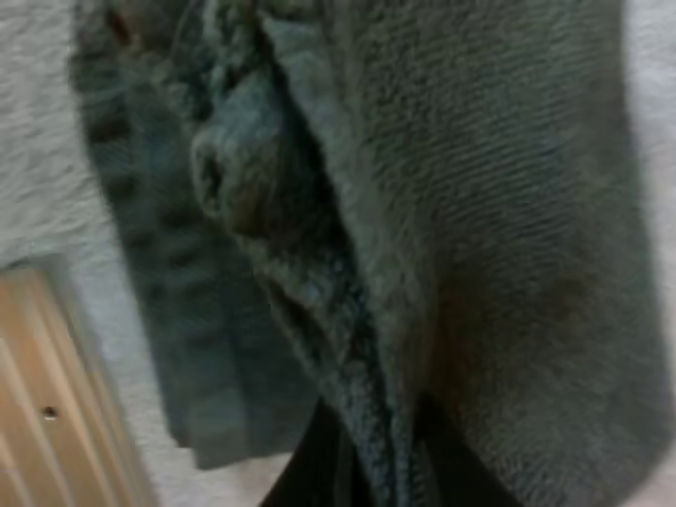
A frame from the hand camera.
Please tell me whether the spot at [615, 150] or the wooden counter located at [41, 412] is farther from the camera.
the wooden counter located at [41, 412]
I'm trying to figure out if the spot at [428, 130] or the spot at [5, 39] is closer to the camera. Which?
the spot at [428, 130]
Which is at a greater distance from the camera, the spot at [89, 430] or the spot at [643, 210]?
the spot at [89, 430]
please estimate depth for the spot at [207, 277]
5.9 inches
